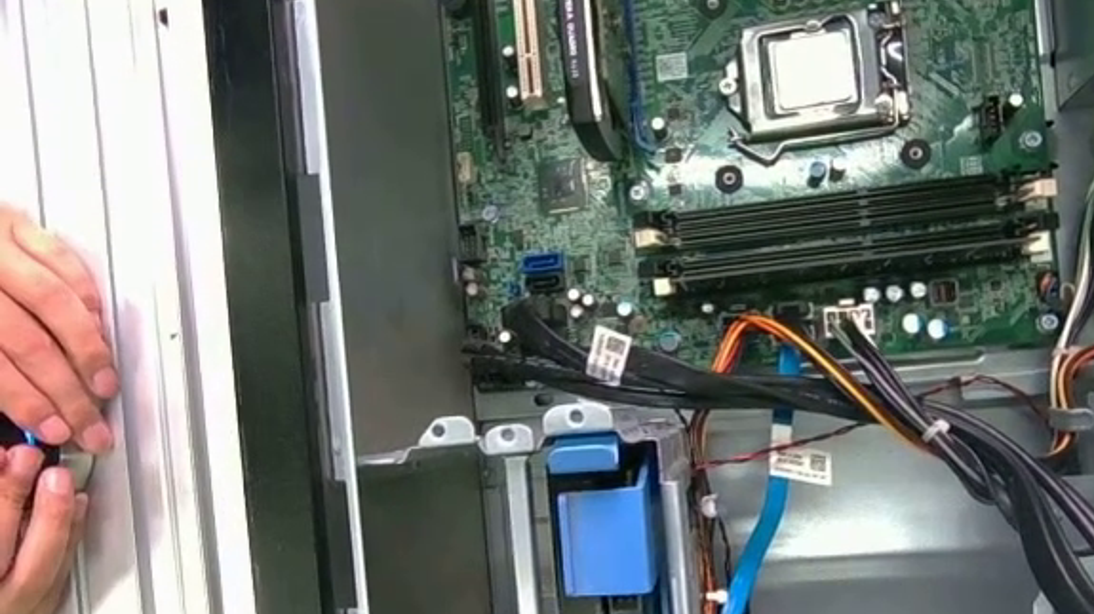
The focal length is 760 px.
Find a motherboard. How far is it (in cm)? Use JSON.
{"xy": [704, 135], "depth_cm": 32.1}
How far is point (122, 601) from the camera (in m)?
0.398
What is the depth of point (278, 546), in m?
0.184
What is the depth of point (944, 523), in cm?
32.3
